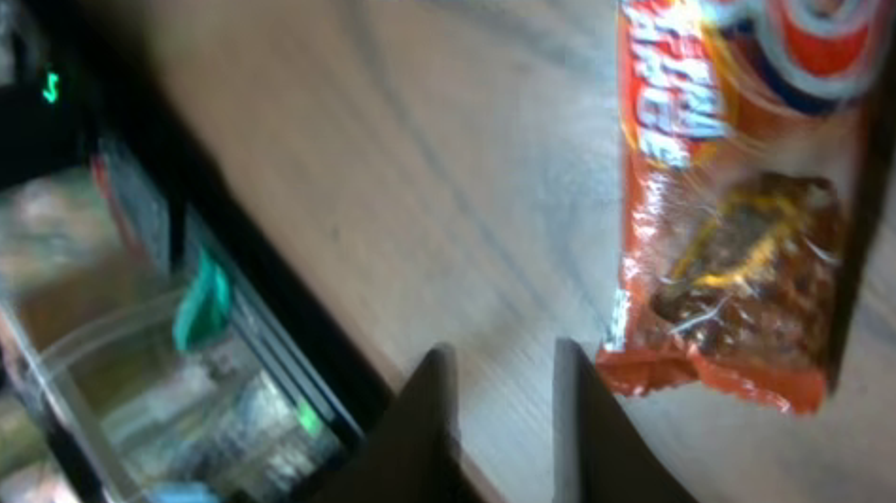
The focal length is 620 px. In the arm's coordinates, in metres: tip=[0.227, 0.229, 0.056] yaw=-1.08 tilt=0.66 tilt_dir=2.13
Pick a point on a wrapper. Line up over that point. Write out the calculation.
Wrapper: pixel (755, 33)
Going straight down, the gripper lands at: (611, 285)
Gap right in the picture ≈ 0.016 m
Gap up in the picture ≈ 0.051 m
Picture right, in the arm's axes = (cos(yaw), sin(yaw)) = (cos(-1.08), sin(-1.08)) = (0.471, -0.882)
Picture up, in the arm's axes = (-sin(yaw), cos(yaw)) = (0.882, 0.471)
Move = gap right · picture right + gap up · picture up = 0.016 · (0.471, -0.882) + 0.051 · (0.882, 0.471) = (0.053, 0.010) m
Goal = tip + move = (0.227, 0.229) + (0.053, 0.010) = (0.280, 0.239) m
Length of the move = √(0.053² + 0.010²) = 0.054 m
Lined up before moving (within 0.02 m)? 0.054 ≥ 0.02, so no
